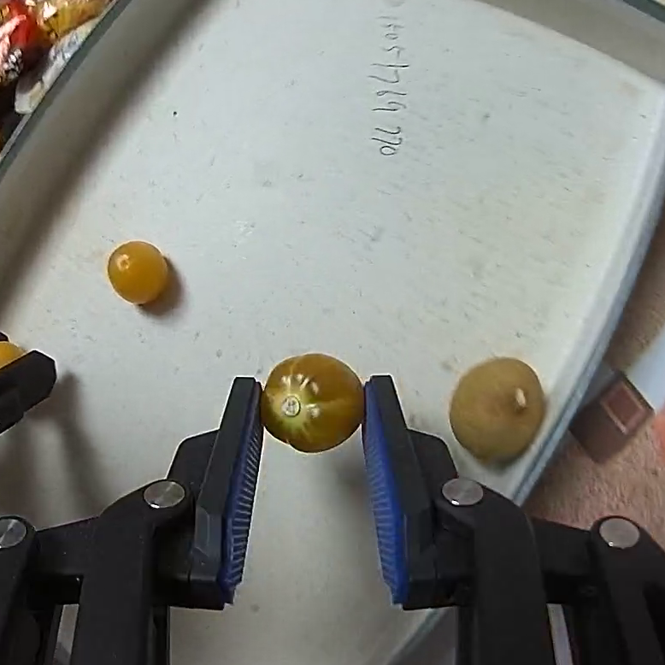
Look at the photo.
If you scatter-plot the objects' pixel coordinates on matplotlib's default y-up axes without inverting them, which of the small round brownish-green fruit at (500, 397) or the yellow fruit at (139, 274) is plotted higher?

the small round brownish-green fruit

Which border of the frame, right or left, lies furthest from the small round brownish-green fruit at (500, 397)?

left

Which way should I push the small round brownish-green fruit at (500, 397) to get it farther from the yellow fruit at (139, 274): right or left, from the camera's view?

right

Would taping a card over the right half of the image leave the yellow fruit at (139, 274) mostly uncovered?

yes

